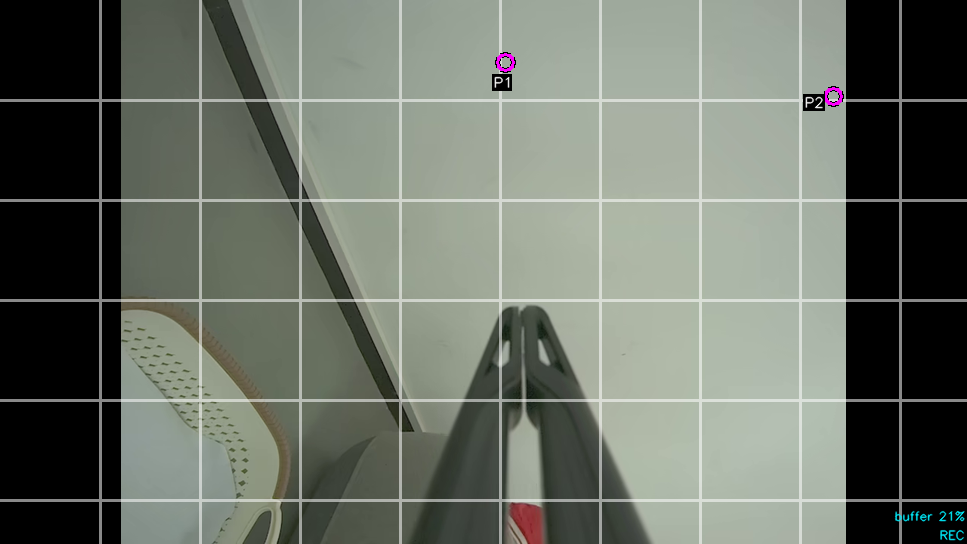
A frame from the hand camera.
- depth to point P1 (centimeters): 55.2
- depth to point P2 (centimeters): 48.2
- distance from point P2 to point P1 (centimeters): 47.6
